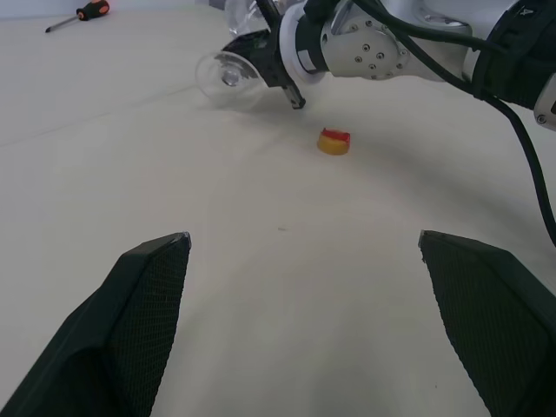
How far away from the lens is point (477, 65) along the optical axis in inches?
8.46

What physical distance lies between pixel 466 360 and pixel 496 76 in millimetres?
200

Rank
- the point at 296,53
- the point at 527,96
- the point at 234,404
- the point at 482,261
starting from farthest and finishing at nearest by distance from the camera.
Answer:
the point at 296,53, the point at 527,96, the point at 234,404, the point at 482,261

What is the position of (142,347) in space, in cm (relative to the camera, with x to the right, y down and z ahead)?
(-2.7, 2.8, 6.8)

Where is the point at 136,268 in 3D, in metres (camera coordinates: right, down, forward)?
(-0.029, 0.012, 0.071)

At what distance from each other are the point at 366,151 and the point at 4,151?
313mm

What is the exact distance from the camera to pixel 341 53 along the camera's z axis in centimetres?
27.1

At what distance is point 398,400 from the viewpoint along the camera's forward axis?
144mm

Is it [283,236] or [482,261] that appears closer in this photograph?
[482,261]

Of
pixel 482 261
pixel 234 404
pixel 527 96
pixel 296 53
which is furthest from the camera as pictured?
pixel 296 53

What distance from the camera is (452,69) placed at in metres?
0.23

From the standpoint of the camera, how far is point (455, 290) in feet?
0.27

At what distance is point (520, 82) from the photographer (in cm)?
20.5

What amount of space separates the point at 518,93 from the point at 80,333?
0.26 meters

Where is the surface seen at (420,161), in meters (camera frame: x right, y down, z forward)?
(0.139, -0.048, 0.334)

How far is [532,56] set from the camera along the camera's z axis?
19.6 cm

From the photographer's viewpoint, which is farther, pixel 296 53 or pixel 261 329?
pixel 296 53

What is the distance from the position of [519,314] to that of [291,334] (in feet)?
0.42

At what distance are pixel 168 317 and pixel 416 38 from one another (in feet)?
0.79

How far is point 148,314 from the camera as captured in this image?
0.234ft

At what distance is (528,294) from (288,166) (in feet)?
0.83

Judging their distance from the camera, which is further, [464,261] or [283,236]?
[283,236]

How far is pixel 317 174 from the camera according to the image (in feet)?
0.99
